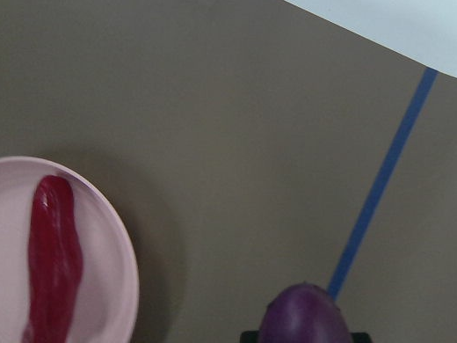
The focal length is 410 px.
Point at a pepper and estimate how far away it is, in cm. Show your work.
Location: (54, 250)
Edges: (28, 258), (82, 261)
Size in the image = sqrt((82 - 28)**2 + (261 - 258)**2) = 54 px
True size ~ 4.4 cm
Distance from the camera = focal length * true size / size in the image = 410 * 4.4 / 54 = 33.4 cm
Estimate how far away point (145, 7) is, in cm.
36.4
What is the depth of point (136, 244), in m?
0.35
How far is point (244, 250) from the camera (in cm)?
34.0
